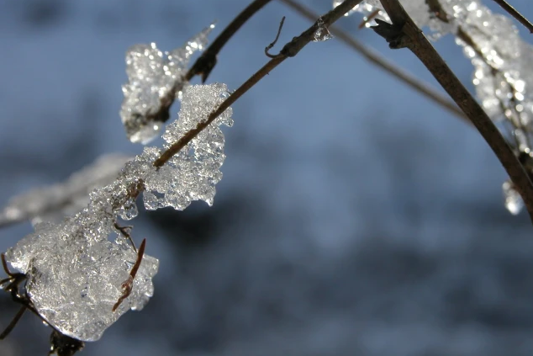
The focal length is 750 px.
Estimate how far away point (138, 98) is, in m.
0.228
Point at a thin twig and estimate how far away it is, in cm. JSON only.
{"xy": [328, 22], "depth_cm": 14.8}
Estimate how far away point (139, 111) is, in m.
0.223
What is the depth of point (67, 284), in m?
0.166
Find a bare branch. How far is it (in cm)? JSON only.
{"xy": [499, 0], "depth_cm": 15.3}
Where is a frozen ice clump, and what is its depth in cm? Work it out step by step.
Location: (81, 273)
Edge pixels: (16, 245), (145, 302)
Span in pixels = sqrt((145 - 16)^2 + (302 - 245)^2) = 141 px
Physical span ≈ 3.2 cm
Distance from the camera = focal length * physical span / span in pixels = 750 * 3.2 / 141 = 17.0 cm
